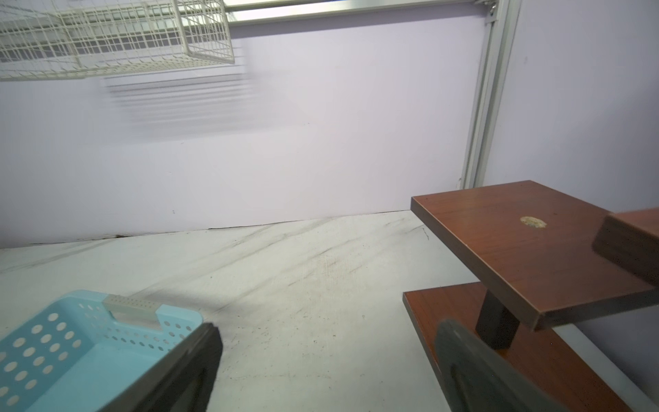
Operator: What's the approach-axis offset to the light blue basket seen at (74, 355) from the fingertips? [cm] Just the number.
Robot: 11.6
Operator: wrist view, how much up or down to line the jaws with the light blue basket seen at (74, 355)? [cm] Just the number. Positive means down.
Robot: +20.8
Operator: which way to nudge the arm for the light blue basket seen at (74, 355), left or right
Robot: left
